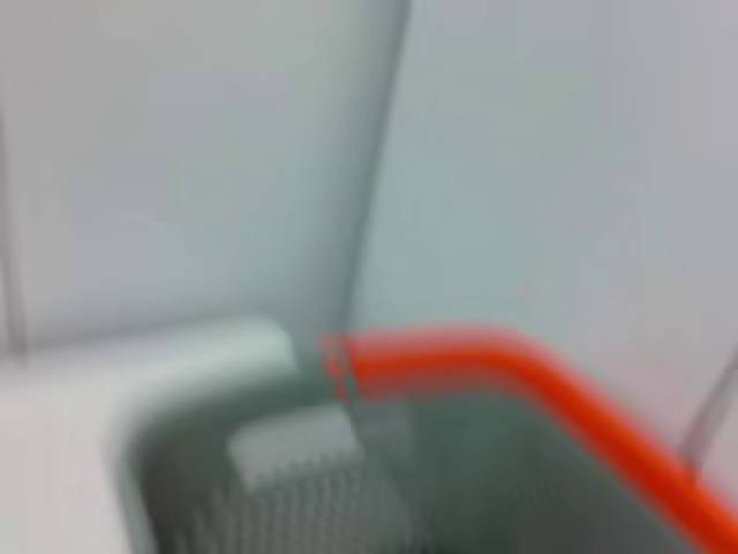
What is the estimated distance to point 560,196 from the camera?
1.514 feet

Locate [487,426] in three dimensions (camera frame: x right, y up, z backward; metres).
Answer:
(0.070, -0.093, -0.440)

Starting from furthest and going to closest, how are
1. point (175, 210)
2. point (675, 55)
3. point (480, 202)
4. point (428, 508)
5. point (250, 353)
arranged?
point (250, 353)
point (175, 210)
point (480, 202)
point (428, 508)
point (675, 55)

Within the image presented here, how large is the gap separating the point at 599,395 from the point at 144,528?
0.278 meters

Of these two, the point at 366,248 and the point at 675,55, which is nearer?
the point at 675,55

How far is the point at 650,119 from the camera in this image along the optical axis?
0.396m

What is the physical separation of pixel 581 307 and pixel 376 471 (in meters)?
0.166

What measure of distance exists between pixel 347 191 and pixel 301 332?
0.164 meters

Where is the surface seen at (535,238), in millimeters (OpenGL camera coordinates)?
(111, 28, -485)

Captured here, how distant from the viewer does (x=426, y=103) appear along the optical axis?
609 millimetres

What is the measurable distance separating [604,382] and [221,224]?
381 mm

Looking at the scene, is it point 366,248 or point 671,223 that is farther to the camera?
point 366,248

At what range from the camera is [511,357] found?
0.491 m

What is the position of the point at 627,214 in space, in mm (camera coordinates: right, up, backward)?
(148, 38, -412)

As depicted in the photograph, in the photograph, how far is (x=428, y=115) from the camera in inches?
23.85

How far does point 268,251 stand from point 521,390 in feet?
1.073

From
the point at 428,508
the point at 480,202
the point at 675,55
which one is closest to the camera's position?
the point at 675,55

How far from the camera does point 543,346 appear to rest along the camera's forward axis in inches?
18.97

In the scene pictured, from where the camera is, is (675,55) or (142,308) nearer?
(675,55)

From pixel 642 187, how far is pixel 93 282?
46.2 cm

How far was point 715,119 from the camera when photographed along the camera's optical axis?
14.17 inches

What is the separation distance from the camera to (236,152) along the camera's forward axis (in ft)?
2.070

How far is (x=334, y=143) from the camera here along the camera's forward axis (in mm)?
675
